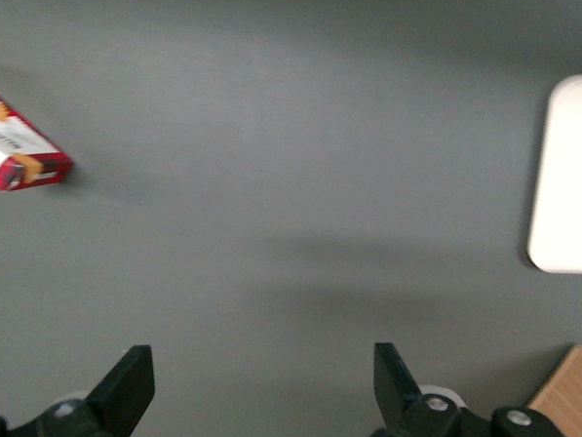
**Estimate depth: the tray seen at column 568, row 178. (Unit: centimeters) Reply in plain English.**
The depth is 52.3 centimetres.

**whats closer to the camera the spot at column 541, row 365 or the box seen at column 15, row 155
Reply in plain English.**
The box seen at column 15, row 155 is closest.

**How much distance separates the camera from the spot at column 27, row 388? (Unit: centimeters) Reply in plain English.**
I'd say 59.5 centimetres.

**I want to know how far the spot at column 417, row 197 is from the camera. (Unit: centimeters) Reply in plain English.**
About 53.4 centimetres.

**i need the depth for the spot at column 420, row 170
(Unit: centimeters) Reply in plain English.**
52.7 centimetres.

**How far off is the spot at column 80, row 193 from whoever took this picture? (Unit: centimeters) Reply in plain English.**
The camera is 53.7 centimetres from the spot at column 80, row 193.

